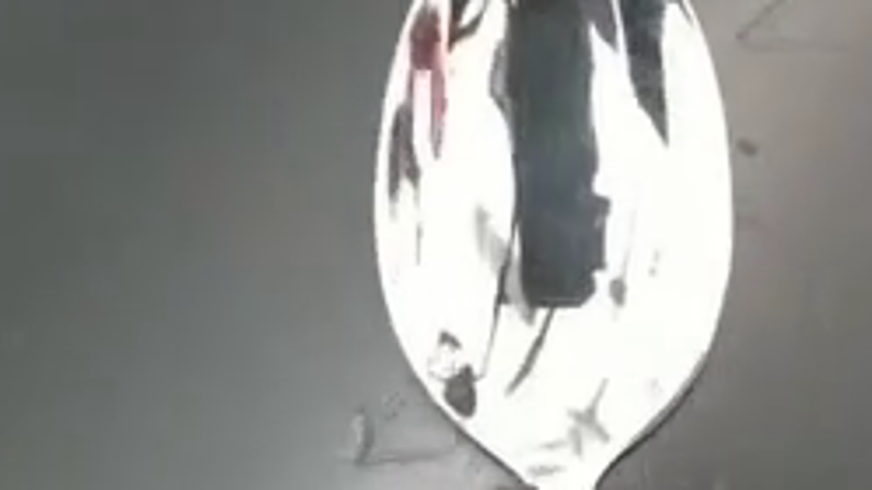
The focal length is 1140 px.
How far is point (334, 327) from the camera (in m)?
0.111
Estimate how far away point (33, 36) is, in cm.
12.2
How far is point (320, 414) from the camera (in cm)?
10.8
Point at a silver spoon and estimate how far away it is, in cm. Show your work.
Position in the image: (551, 197)
Endpoints: (379, 257), (730, 257)
Size in the image = 730 - 379 = 351 px
True size ~ 3.3 cm
Distance from the camera = focal length * true size / size in the image = 1140 * 3.3 / 351 = 10.7 cm
